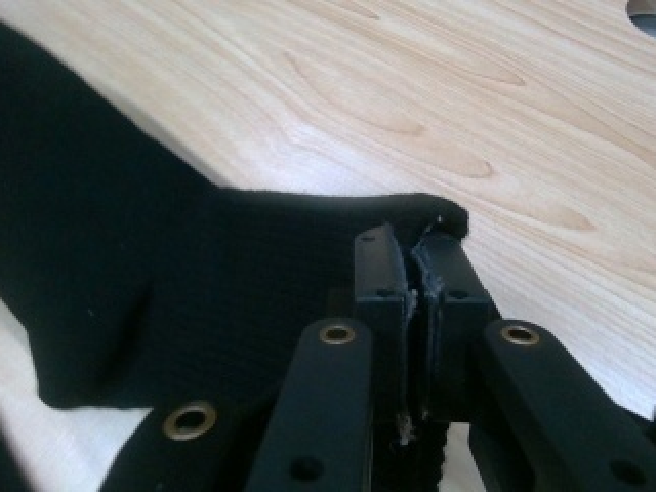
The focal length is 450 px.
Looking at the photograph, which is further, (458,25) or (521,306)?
(458,25)

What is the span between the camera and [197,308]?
0.602 ft

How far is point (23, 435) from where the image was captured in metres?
0.17

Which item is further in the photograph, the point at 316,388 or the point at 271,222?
the point at 271,222

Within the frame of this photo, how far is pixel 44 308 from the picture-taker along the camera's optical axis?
19.1 centimetres

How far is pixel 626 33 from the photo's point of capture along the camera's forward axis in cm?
24.7

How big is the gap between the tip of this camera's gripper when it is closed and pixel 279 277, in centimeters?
7.6

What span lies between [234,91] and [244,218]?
0.315ft

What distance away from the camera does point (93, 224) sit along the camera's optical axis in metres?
0.20

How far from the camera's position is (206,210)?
0.660 ft

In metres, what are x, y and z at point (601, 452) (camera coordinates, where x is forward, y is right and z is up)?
(0.047, 0.030, -0.023)

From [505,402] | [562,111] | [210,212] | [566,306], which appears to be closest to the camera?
[505,402]

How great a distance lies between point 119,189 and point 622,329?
8.83 inches

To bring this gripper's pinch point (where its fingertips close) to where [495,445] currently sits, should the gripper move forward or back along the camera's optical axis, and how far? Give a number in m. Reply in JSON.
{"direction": "back", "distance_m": 0.046}

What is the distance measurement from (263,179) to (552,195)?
13.8cm

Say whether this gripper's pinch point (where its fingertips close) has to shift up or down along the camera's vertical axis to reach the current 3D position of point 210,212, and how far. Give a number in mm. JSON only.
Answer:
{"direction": "up", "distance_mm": 21}

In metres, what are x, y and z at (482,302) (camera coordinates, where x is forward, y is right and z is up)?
(0.075, 0.027, -0.010)

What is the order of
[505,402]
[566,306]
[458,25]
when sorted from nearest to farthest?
[505,402] → [566,306] → [458,25]

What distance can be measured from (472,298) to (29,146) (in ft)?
0.74

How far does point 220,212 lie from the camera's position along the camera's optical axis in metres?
0.20

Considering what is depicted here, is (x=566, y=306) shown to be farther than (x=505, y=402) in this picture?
Yes

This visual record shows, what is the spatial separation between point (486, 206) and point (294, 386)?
0.17 meters

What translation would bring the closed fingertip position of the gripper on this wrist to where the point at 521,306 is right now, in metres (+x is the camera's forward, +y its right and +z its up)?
(0.067, 0.064, -0.019)

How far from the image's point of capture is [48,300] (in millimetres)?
192

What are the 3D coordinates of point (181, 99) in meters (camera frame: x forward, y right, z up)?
(0.253, -0.081, 0.082)

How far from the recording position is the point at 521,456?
0.187 ft
